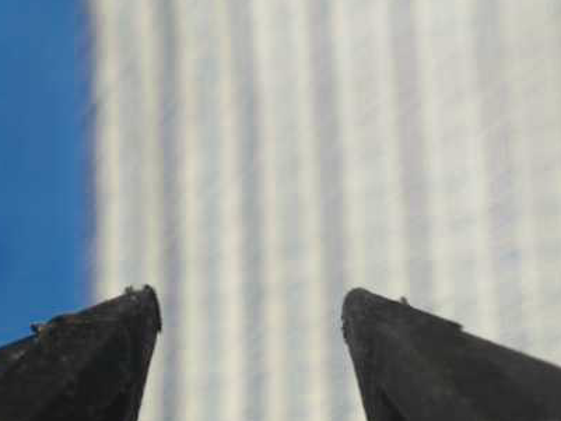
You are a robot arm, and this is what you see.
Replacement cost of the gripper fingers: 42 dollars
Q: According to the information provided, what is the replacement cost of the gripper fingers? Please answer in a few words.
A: 42 dollars
Q: quick q: the towel at [395, 178] under 0.1 metres from the cam?
A: no
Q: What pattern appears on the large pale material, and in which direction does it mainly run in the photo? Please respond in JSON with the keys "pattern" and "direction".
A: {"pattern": "stripes", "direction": "vertical"}
Q: Could you tell me how far apart the towel at [395, 178] and point [176, 32] really are in m?
A: around 0.094 metres
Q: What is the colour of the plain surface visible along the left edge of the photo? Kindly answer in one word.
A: Blue
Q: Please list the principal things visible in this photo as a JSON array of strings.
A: ["pale striped material", "blue surface", "two dark gripper fingers"]
